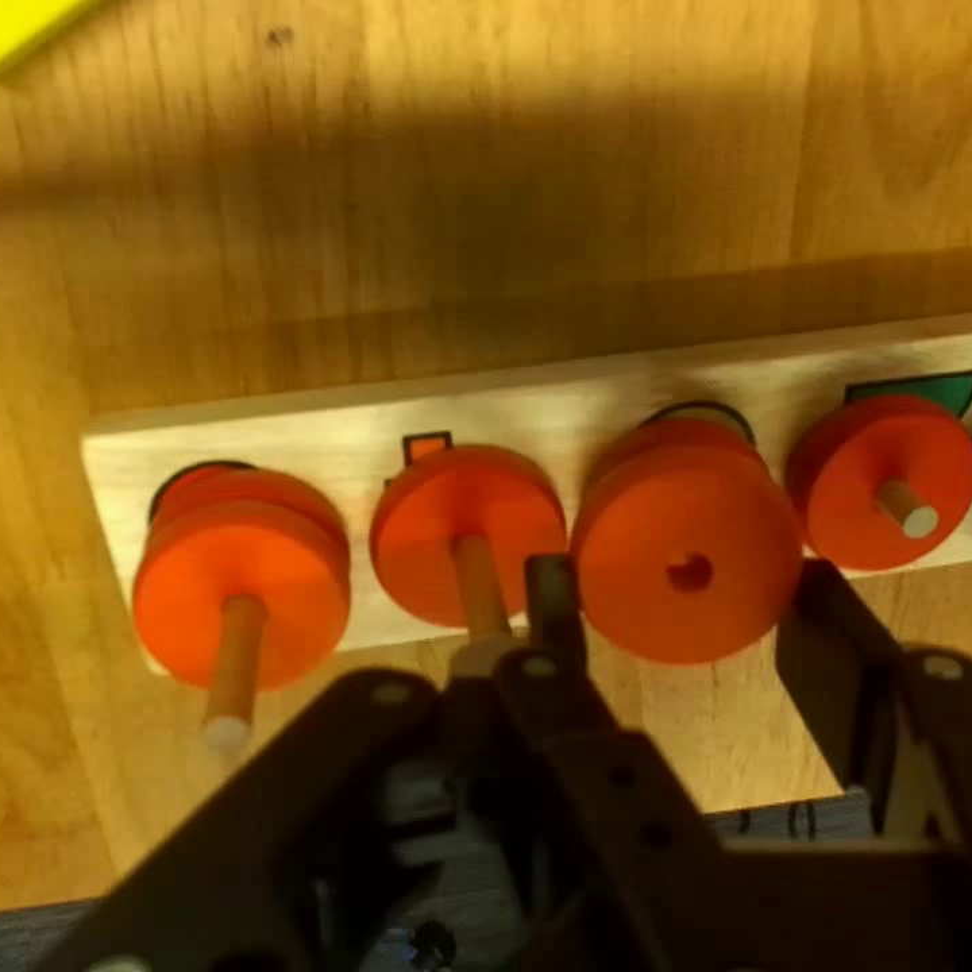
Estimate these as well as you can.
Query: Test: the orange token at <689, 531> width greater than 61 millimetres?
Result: nope
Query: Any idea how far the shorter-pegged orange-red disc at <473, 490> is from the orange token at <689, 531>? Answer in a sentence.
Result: The shorter-pegged orange-red disc at <473, 490> and the orange token at <689, 531> are 40 millimetres apart.
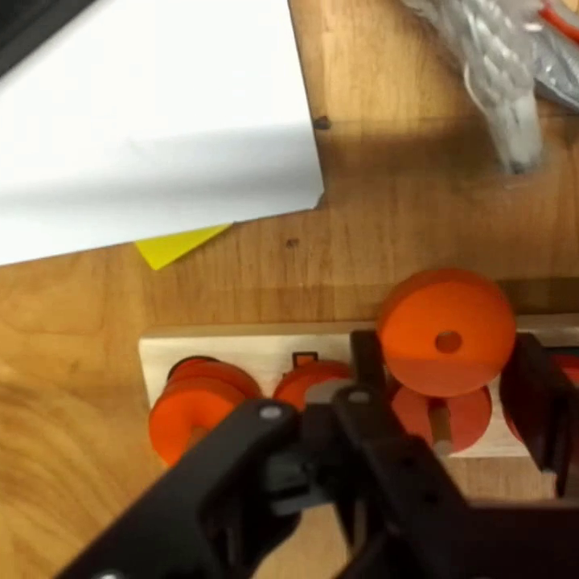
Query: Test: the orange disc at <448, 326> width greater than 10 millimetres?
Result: yep
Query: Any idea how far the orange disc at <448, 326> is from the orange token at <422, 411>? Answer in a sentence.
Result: The orange disc at <448, 326> and the orange token at <422, 411> are 34 millimetres apart.
